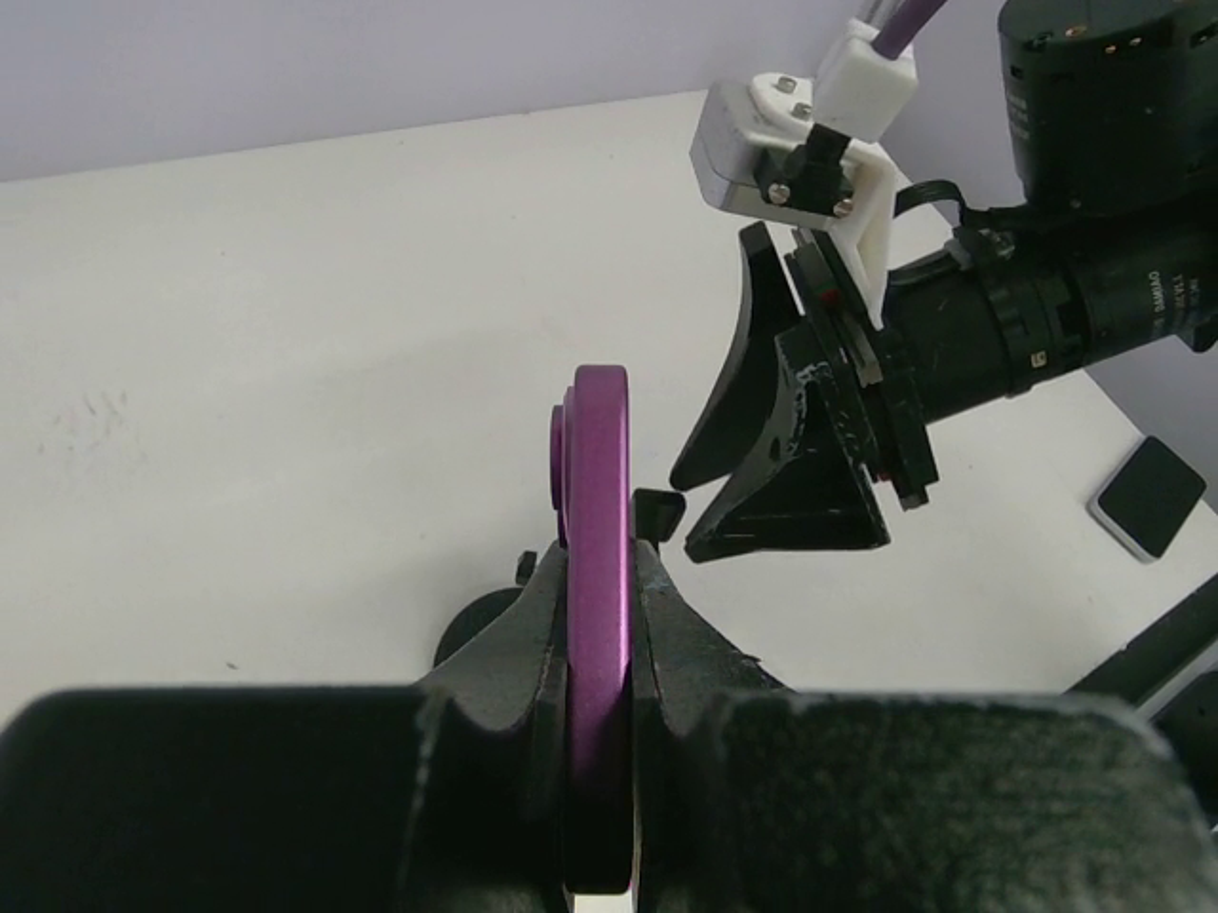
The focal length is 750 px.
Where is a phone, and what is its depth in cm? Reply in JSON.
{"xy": [1144, 505], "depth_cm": 67.0}
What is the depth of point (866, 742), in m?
0.033
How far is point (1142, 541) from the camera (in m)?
0.646
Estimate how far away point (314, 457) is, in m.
0.507
